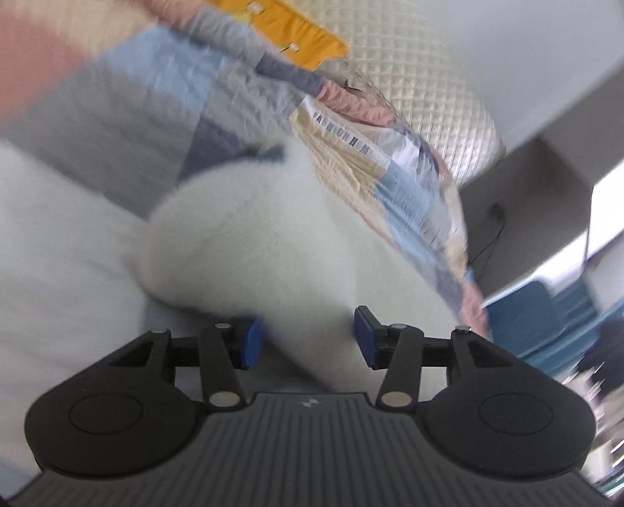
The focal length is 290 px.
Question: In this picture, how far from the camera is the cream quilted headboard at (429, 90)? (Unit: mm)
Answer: 986mm

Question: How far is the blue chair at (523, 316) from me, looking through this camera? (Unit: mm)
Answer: 1147mm

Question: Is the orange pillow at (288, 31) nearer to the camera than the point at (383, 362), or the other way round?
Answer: the point at (383, 362)

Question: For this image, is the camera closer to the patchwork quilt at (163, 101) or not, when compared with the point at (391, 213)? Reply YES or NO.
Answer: YES

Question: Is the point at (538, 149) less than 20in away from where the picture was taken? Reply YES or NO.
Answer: NO

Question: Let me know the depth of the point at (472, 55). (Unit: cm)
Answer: 93.5cm

